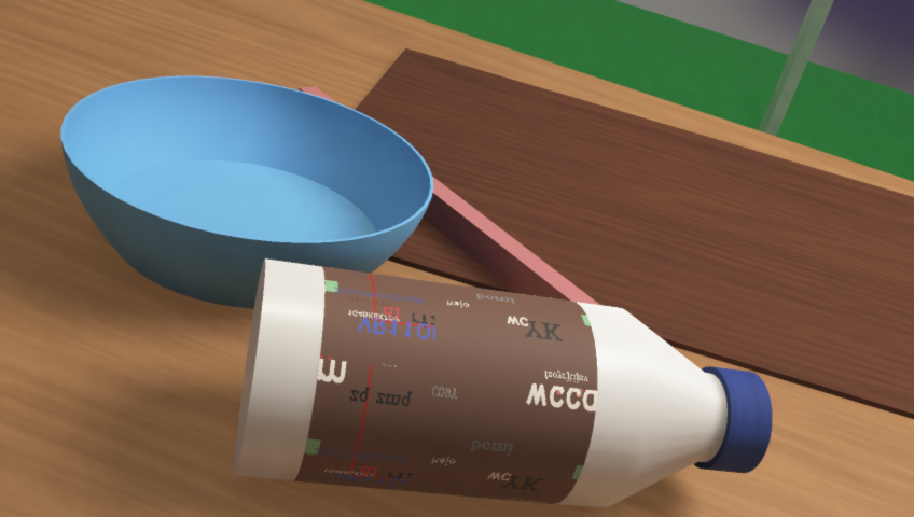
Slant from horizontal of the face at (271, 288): 10 degrees
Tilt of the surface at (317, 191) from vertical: 90 degrees
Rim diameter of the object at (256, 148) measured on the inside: 0.126 m
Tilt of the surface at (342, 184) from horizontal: 56 degrees
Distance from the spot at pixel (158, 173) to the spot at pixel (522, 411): 0.200 m
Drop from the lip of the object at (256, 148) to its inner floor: 0.030 m
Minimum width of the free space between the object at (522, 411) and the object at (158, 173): 0.021 m
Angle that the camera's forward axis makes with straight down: 62 degrees
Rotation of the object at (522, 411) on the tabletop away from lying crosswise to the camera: 7 degrees
